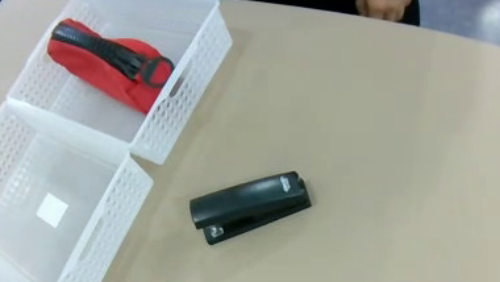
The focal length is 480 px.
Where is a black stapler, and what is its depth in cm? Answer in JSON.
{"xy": [230, 211], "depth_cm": 46.3}
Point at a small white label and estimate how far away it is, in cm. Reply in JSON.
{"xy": [53, 208], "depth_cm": 61.8}
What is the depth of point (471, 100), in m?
0.463
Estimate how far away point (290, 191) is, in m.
0.461
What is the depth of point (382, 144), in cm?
48.3
